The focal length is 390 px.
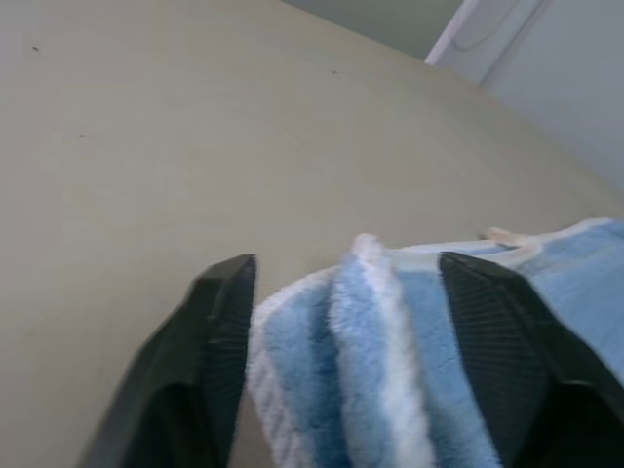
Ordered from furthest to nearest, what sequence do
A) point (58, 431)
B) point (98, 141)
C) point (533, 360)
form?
point (98, 141) > point (58, 431) > point (533, 360)

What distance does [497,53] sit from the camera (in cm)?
103.0

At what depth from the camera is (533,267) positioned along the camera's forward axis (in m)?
0.245

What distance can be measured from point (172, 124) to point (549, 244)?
27.0 cm

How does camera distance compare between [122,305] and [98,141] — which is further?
[98,141]

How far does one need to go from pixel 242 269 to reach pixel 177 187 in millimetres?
92

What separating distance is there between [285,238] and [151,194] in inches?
2.30

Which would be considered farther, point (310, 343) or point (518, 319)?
point (310, 343)

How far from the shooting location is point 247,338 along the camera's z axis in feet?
0.293

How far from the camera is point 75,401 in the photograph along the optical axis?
0.091 m

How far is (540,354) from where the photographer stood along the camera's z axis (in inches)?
2.48

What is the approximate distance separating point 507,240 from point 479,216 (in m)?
0.035

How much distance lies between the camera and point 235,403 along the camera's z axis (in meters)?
0.076

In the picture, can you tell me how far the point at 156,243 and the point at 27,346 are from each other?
0.171 feet

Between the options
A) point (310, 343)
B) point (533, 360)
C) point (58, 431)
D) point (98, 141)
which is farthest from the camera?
point (98, 141)

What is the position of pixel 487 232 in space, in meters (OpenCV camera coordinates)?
(0.126, -0.002, 0.274)

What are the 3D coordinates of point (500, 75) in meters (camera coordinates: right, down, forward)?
(0.511, -0.435, 1.031)

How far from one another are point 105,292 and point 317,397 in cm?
7.0

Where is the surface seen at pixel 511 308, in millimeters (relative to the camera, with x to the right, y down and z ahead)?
(37, 14, 71)

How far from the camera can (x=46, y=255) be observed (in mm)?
117

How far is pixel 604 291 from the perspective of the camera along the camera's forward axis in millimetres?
261

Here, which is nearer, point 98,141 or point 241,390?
point 241,390

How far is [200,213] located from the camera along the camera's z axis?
0.531 feet
